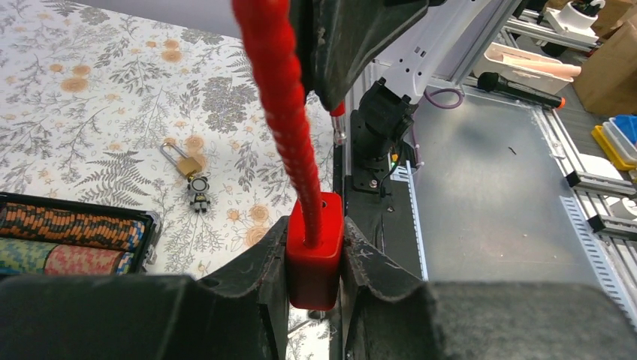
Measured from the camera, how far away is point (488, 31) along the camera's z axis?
726 millimetres

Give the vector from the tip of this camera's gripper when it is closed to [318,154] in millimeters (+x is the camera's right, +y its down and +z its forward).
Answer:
(0, -71, 442)

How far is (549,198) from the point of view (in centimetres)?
65.9

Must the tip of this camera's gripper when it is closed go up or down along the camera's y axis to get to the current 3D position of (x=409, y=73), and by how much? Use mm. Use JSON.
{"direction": "up", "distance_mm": 179}

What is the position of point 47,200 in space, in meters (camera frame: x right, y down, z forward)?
(-0.342, 0.022, 0.401)

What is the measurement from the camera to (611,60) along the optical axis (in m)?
2.444

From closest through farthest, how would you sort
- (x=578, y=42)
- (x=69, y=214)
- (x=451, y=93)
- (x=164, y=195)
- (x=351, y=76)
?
1. (x=351, y=76)
2. (x=69, y=214)
3. (x=164, y=195)
4. (x=451, y=93)
5. (x=578, y=42)

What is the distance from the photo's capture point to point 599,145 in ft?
7.606

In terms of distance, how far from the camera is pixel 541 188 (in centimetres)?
67.2

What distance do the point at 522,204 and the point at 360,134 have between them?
35.4cm

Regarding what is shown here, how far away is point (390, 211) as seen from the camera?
0.549m

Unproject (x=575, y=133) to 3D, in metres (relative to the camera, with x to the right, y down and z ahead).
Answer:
(1.886, -0.367, 2.361)

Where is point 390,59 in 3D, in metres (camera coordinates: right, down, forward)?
(0.175, -0.309, 0.802)

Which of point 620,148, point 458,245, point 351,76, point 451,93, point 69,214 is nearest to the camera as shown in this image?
point 351,76

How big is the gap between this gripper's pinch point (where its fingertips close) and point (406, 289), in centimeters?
8.1

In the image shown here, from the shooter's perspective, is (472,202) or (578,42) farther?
(578,42)

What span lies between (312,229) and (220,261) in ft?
1.261

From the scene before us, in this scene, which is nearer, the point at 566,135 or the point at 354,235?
the point at 354,235

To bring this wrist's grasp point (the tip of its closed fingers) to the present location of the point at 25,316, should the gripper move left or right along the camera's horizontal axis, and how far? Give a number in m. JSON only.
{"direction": "left", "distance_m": 0.027}

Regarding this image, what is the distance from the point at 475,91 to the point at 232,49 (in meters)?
0.609

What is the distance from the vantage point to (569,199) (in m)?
0.672

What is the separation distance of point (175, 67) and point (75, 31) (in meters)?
0.212

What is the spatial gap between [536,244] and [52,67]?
0.929m

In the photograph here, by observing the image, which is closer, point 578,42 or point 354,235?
point 354,235

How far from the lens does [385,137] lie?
1.783ft

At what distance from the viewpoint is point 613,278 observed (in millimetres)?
576

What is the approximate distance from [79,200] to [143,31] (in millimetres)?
424
